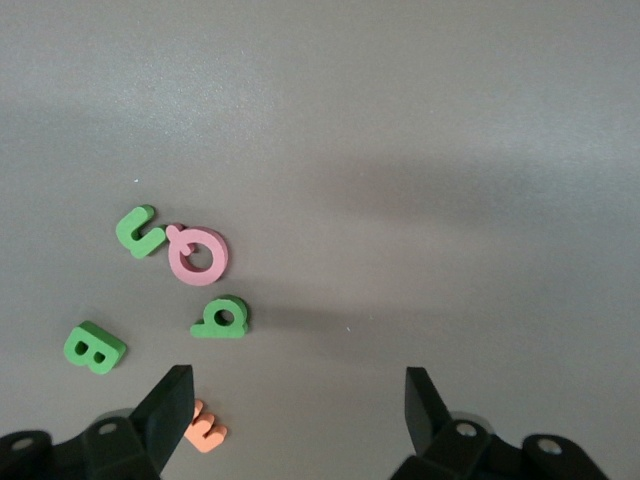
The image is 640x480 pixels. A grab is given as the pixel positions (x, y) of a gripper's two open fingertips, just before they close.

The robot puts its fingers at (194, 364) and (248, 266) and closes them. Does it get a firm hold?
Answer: Yes

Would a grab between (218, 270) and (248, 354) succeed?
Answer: No

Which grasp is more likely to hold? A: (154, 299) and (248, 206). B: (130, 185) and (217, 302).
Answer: A

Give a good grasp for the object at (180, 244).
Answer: [[112, 243], [241, 249]]

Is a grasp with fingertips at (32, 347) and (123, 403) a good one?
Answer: No

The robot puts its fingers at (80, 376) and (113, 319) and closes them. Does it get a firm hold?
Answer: Yes

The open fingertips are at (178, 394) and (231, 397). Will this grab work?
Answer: No

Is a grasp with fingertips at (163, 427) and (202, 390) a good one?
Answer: No

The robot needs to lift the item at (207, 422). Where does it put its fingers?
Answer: [[180, 418], [239, 443]]

